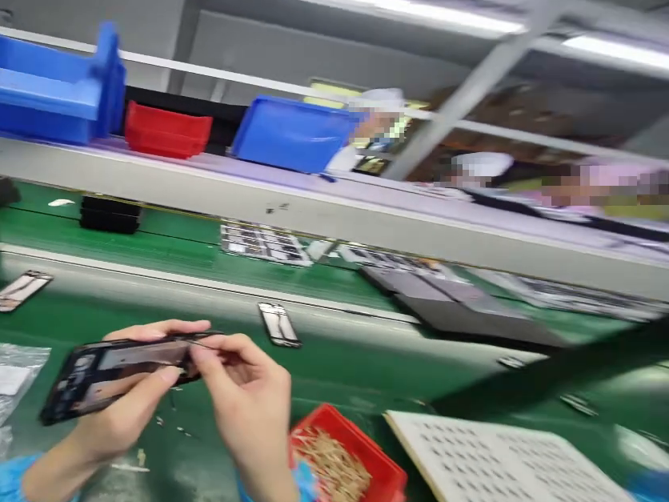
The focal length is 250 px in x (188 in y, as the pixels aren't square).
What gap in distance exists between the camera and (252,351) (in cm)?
25.0

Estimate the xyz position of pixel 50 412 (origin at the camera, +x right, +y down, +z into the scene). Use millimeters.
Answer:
(-168, 151, 106)

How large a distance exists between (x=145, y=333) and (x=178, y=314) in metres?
0.47

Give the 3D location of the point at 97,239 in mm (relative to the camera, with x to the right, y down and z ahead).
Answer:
(-725, -45, 614)

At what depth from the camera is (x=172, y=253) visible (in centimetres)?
77.6

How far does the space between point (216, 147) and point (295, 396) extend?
0.69 metres

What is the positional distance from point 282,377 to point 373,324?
0.74 m

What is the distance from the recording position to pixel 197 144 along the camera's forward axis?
11.27 inches

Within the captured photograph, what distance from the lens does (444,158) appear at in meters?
3.62

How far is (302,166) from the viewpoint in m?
0.56

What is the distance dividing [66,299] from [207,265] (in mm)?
482

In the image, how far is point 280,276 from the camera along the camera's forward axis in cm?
98.4

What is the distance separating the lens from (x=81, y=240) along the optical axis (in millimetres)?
569

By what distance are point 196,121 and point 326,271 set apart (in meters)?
0.94

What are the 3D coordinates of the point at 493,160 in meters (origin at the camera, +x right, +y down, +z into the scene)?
(0.664, -0.588, 1.796)

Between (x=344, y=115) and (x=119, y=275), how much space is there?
2.335 ft

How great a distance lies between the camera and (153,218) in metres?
0.84

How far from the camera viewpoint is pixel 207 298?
25.82 inches
